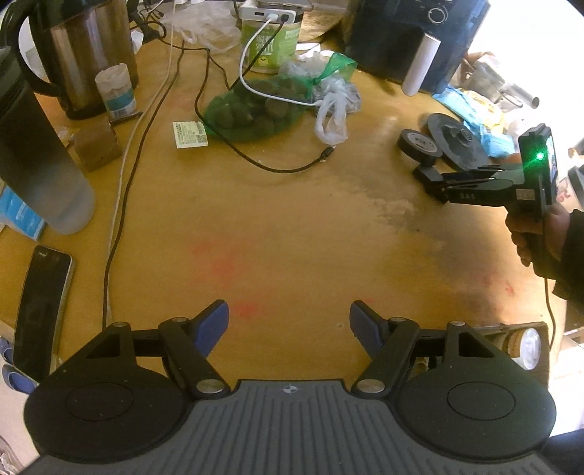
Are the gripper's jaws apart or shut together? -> The gripper is open, with a wide gap between its two black fingers.
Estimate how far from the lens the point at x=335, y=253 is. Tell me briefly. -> Approximately 11.5 inches.
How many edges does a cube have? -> Twelve edges
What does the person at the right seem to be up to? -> They are holding a dark handheld device with a green light out over the table, near some round black items.
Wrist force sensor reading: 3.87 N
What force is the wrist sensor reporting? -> 3.87 N
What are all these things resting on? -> They are on a worn yellow-brown wooden table cluttered with cables, containers and bags.
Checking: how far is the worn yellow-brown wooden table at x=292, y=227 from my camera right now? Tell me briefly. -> Close to 11.7 inches.
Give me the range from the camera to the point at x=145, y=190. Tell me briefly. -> Roughly 11.1 inches.
